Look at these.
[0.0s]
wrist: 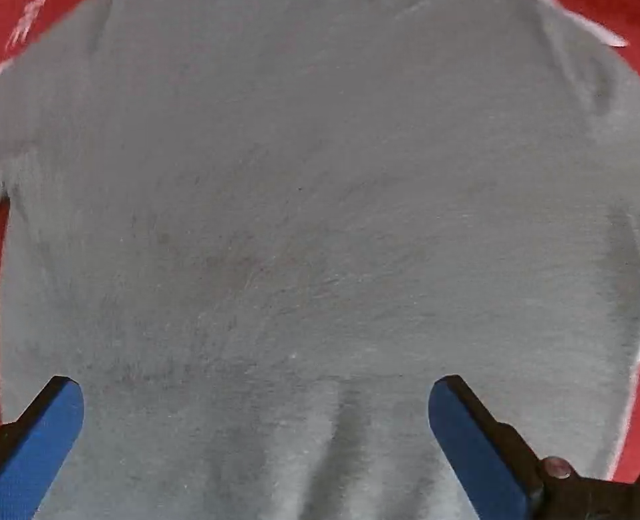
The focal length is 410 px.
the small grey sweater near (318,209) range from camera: 0.201 m
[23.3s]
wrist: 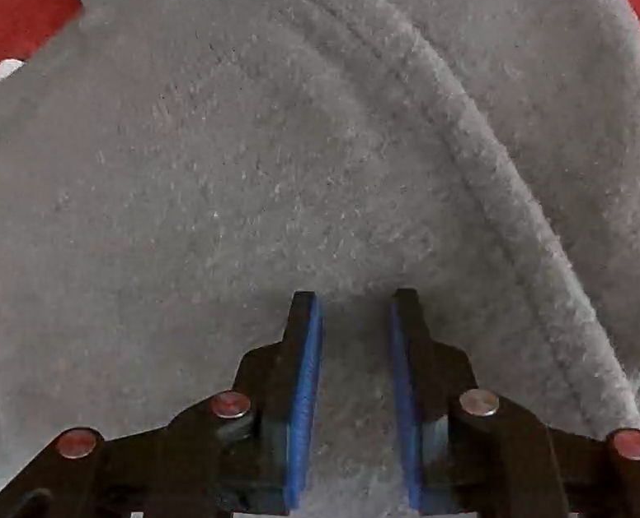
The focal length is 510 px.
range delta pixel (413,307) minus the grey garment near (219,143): -0.037 m
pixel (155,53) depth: 0.172 m
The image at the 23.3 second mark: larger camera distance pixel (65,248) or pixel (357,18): pixel (65,248)
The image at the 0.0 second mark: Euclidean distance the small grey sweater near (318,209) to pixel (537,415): 0.163 m
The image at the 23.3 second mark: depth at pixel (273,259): 0.136 m
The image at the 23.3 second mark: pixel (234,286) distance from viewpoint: 0.141 m
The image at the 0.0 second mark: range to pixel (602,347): 0.195 m
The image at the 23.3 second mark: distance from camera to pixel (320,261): 0.131 m
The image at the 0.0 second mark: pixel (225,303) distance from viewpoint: 0.195 m
